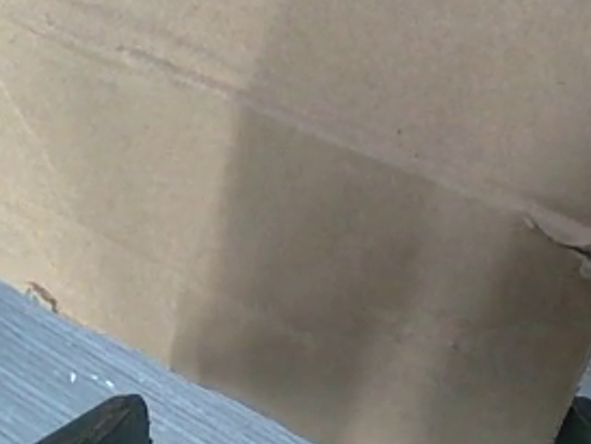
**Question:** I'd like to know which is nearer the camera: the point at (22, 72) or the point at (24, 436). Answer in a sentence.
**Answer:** The point at (22, 72) is the nearer one.

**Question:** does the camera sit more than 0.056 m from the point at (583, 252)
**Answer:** yes

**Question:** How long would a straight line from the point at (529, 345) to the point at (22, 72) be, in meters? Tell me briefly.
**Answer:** Straight line: 0.090 m.

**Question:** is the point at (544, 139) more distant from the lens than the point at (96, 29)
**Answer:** no

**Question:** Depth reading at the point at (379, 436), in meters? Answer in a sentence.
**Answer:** It's roughly 0.130 m from the lens.

